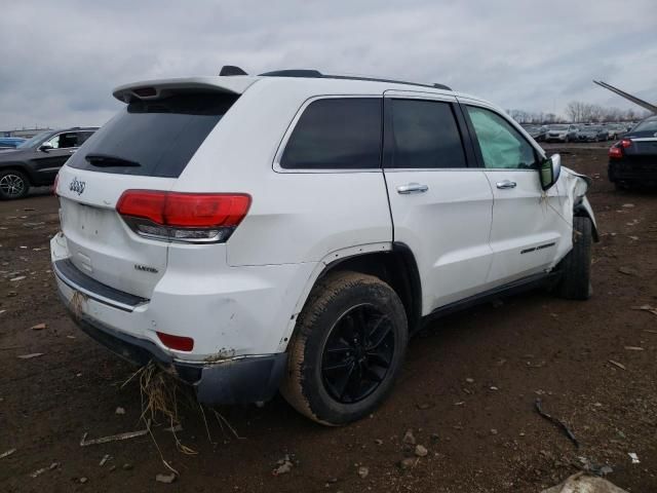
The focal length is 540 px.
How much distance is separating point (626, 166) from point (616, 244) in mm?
3999

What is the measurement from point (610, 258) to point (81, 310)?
5792 mm

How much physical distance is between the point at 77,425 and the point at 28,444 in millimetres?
249

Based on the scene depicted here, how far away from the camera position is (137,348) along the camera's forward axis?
2438 mm

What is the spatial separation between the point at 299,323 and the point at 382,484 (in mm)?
830

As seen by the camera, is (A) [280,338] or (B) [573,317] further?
(B) [573,317]

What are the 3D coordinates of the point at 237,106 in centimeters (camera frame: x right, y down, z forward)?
(-42, -65, 249)

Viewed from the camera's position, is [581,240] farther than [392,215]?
Yes

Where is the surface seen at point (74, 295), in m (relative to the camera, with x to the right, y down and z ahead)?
(-1.32, 0.25, 2.80)

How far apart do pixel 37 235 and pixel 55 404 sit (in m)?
6.01

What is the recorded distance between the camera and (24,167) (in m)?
12.3

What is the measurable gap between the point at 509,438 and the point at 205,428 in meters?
1.62

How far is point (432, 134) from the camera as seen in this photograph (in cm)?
333

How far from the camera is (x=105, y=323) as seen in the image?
8.52 feet

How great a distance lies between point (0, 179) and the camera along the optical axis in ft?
39.7

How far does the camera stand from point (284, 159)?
2.51 meters

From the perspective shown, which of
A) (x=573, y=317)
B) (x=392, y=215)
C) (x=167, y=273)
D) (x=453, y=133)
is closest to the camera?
(x=167, y=273)

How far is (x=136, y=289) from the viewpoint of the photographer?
2453 mm

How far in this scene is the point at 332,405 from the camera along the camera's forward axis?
2.76 metres

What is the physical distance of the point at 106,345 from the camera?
2625 mm

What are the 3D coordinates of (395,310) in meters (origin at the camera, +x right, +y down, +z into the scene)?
(0.37, 0.35, 2.97)

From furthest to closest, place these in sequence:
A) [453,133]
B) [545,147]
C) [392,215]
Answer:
[545,147] → [453,133] → [392,215]

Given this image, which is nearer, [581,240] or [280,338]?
[280,338]
